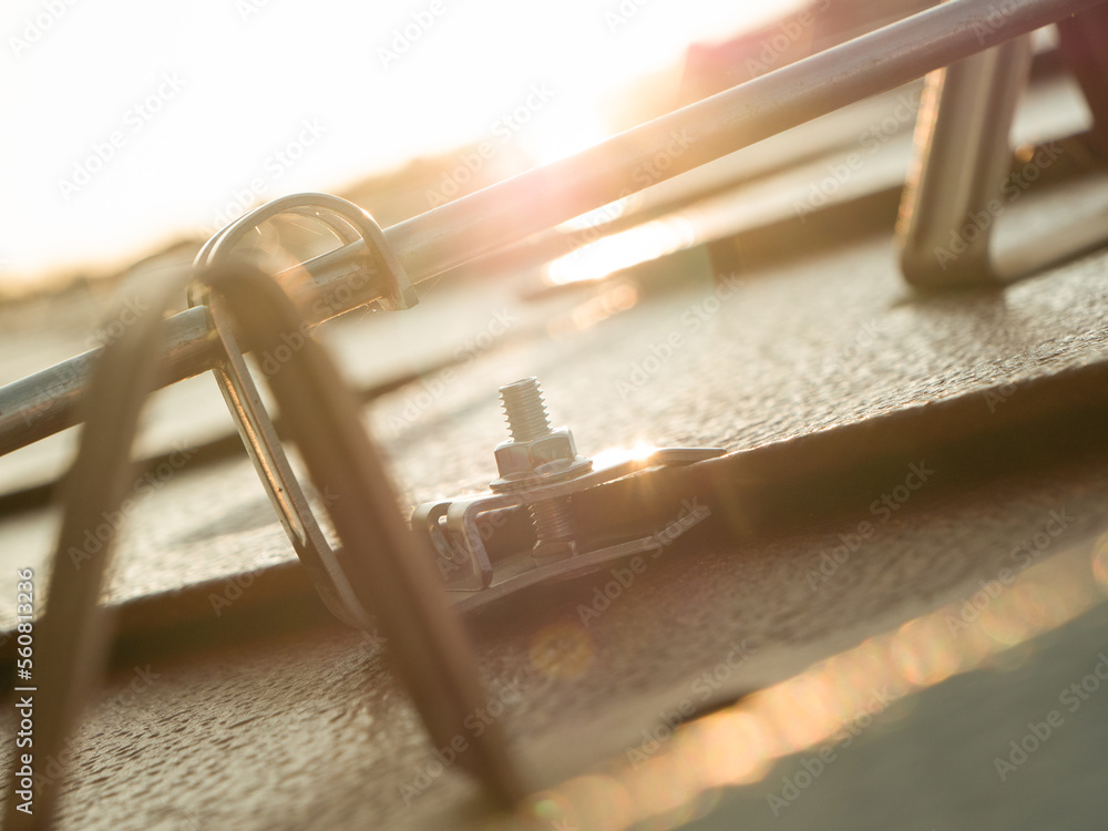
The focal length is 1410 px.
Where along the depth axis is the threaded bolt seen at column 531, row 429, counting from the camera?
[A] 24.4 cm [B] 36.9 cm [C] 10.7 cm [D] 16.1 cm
A
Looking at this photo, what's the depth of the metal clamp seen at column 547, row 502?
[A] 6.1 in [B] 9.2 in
B
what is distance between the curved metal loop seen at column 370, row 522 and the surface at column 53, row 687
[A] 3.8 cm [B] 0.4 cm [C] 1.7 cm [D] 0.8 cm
A
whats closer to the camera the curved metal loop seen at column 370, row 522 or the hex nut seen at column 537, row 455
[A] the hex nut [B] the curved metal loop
B
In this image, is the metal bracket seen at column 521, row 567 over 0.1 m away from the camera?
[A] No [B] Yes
B
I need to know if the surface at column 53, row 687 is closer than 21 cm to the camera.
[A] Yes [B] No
A
